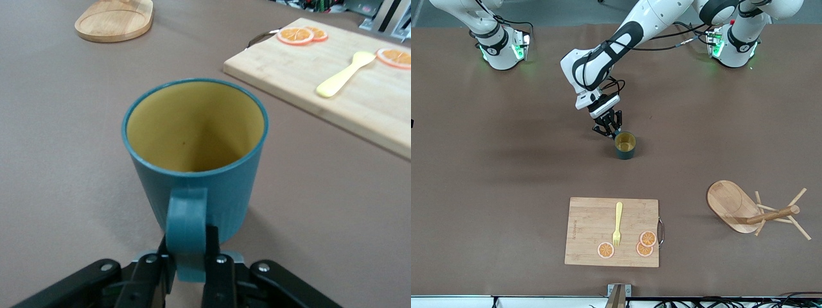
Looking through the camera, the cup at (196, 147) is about 0.193m away.
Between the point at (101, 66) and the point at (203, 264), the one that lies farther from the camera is the point at (101, 66).
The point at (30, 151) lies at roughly 0.262m from the camera.
